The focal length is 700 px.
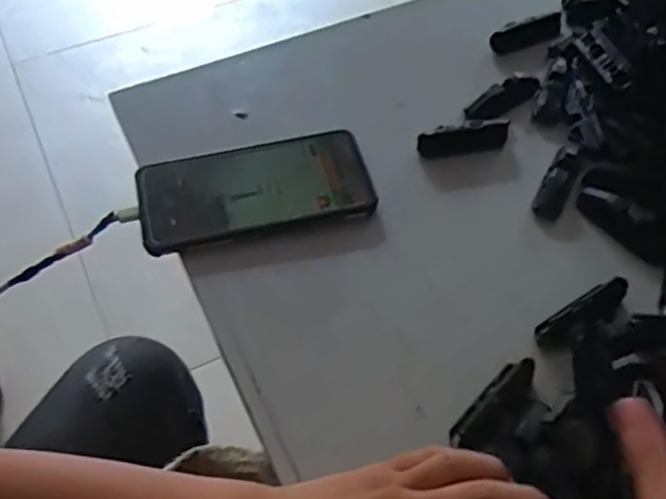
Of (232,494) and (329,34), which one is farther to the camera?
(329,34)

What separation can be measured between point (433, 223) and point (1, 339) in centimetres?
72.8

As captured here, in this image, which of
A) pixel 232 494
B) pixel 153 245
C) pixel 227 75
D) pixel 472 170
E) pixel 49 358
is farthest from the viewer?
pixel 49 358

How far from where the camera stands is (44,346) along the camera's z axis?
100.0cm

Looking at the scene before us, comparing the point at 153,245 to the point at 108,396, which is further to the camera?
the point at 108,396

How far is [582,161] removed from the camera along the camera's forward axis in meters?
0.539

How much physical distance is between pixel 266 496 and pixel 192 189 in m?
0.231

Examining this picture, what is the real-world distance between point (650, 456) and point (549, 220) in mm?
224

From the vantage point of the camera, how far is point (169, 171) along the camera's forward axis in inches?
20.63

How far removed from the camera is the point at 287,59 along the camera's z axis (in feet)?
2.039

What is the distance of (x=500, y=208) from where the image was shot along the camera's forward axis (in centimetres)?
53.4

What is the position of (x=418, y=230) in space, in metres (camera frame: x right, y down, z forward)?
(0.063, -0.014, 0.520)

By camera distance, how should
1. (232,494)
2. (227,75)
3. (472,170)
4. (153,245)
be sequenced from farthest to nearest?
(227,75), (472,170), (153,245), (232,494)

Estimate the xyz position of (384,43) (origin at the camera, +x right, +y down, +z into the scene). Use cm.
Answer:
(4.4, -17.6, 60.5)

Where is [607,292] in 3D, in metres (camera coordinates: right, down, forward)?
(0.183, 0.029, 0.476)

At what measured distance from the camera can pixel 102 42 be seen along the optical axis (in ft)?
4.941

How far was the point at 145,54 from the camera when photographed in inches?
60.19

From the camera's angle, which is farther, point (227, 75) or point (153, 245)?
point (227, 75)

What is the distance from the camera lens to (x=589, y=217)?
52.1 centimetres

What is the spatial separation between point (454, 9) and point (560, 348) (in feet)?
1.081

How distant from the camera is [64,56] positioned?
1.526m

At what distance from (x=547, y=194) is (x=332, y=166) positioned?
162mm

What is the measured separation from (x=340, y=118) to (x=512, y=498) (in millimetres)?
330
